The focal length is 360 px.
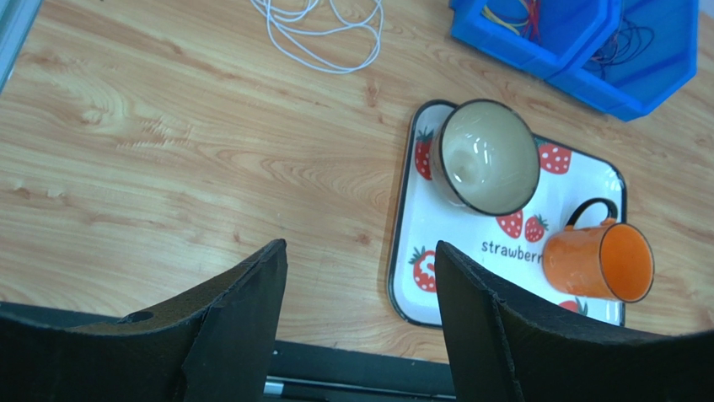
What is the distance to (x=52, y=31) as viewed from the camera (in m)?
0.333

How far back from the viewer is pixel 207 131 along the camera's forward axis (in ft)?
1.191

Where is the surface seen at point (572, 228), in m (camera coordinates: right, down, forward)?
(0.281, 0.036, 0.465)

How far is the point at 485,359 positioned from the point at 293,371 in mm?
312

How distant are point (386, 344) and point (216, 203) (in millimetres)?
229

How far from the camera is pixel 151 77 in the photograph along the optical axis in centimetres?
35.3

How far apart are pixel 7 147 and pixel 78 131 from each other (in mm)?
51

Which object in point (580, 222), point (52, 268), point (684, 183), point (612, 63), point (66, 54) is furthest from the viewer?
point (684, 183)

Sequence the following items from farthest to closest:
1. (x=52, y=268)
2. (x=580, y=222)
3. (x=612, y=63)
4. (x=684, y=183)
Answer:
(x=684, y=183) > (x=612, y=63) > (x=580, y=222) > (x=52, y=268)

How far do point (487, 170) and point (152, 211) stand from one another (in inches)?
14.35

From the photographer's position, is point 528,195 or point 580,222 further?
point 580,222

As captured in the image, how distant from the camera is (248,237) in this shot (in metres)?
0.360

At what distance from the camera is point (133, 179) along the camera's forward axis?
335 millimetres

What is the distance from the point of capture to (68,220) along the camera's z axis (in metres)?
0.314

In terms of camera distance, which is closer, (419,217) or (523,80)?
(419,217)

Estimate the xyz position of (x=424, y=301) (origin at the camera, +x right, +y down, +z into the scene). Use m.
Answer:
(0.076, 0.113, 0.406)

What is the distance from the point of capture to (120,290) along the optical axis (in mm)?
319

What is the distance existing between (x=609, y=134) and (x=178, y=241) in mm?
616

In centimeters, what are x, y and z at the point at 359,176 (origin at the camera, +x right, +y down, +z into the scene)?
(0.3, -2.7, 40.8)

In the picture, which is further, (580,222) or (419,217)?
(580,222)

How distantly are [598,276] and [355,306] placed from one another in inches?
10.53

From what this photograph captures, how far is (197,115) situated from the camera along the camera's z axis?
0.362 m

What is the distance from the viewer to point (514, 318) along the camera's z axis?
7.2 cm
